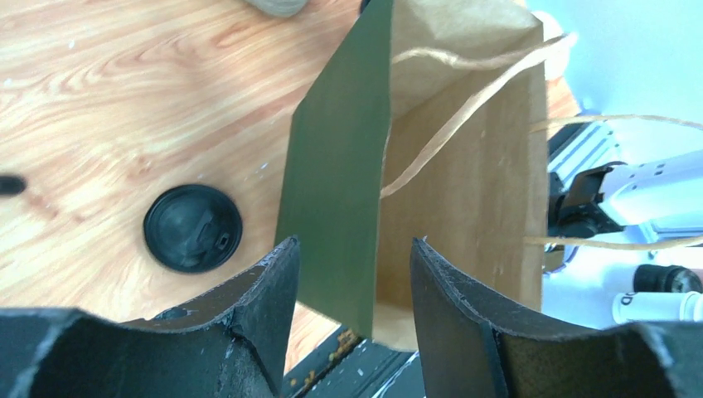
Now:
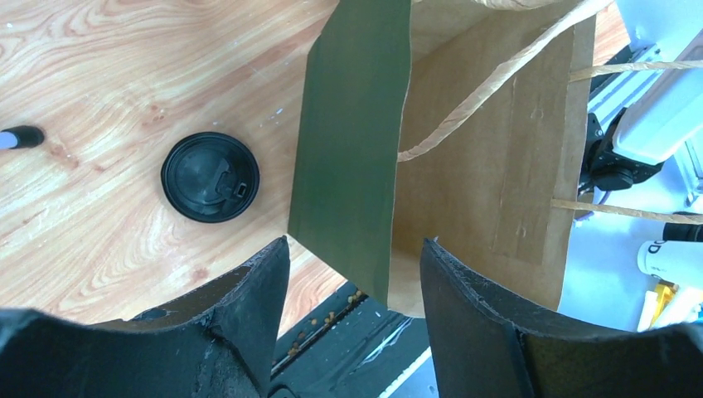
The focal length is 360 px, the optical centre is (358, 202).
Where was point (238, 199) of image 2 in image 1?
[219, 250]
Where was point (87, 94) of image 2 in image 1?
[75, 146]
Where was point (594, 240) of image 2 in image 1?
[570, 295]
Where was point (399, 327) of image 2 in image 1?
[383, 385]
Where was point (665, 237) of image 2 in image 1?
[635, 289]
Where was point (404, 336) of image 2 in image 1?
[389, 393]
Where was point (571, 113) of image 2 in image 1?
[534, 158]
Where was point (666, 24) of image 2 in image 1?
[607, 97]
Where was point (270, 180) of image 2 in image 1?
[253, 232]
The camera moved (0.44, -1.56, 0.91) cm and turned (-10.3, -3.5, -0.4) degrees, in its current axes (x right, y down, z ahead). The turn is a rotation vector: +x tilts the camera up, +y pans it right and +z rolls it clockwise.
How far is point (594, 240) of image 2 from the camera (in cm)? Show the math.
Same point in image 1: (570, 295)
Lens distortion: small
With the camera's turn undone = (570, 295) rotated by (10.3, 3.5, 0.4) degrees = (593, 232)
Disparity in y = 232 - 240 = -8 px, too small to triangulate
Estimated depth: about 60.4 cm
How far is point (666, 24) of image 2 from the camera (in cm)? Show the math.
Same point in image 1: (607, 97)
Lens distortion: small
With the camera's turn undone = (607, 97) rotated by (10.3, 3.5, 0.4) degrees = (663, 17)
Disparity in y = 17 - 24 = -7 px, too small to triangulate
Estimated depth: about 60.9 cm
